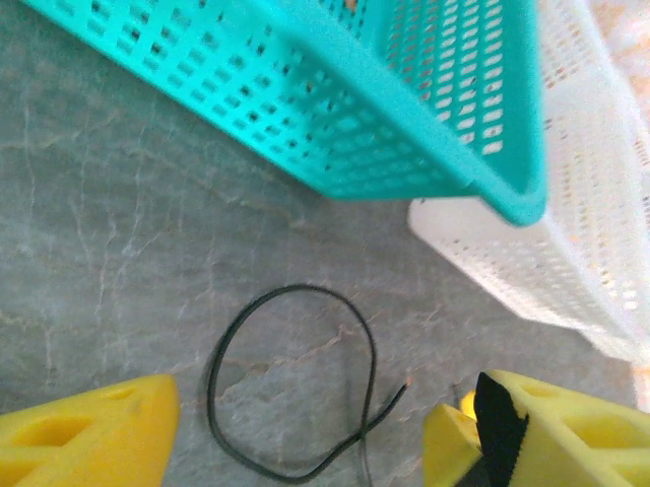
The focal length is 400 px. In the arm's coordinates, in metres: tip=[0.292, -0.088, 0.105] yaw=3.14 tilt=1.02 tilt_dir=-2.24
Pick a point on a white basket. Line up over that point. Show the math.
White basket: at (572, 271)
Spot straight below the gripper: (160, 380)
Gap right in the picture ≈ 0.173 m
Gap up in the picture ≈ 0.050 m
Picture right, in the arm's axes = (cos(yaw), sin(yaw)) = (cos(3.14), sin(3.14)) = (-1.000, 0.002)
Picture up, in the arm's axes = (-sin(yaw), cos(yaw)) = (-0.002, -1.000)
Move = gap right * picture right + gap up * picture up = 0.173 * (-1.000, 0.002) + 0.050 * (-0.002, -1.000) = (-0.173, -0.050) m
Goal = tip + move = (0.292, -0.088) + (-0.173, -0.050) = (0.119, -0.138) m
Length of the move = sqrt((-0.173)^2 + (-0.050)^2) = 0.180 m
Already lined up (within 0.02 m)? 0.180 >= 0.02, so no
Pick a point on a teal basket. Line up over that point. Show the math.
Teal basket: at (396, 98)
Spot straight below the gripper: (160, 380)
Gap right in the picture ≈ 0.014 m
Gap up in the picture ≈ 0.078 m
Picture right, in the arm's axes = (cos(yaw), sin(yaw)) = (cos(3.14), sin(3.14)) = (-1.000, 0.002)
Picture up, in the arm's axes = (-sin(yaw), cos(yaw)) = (-0.002, -1.000)
Move = gap right * picture right + gap up * picture up = 0.014 * (-1.000, 0.002) + 0.078 * (-0.002, -1.000) = (-0.014, -0.078) m
Goal = tip + move = (0.292, -0.088) + (-0.014, -0.078) = (0.278, -0.166) m
Length of the move = sqrt((-0.014)^2 + (-0.078)^2) = 0.079 m
Already lined up (within 0.02 m)? 0.079 >= 0.02, so no
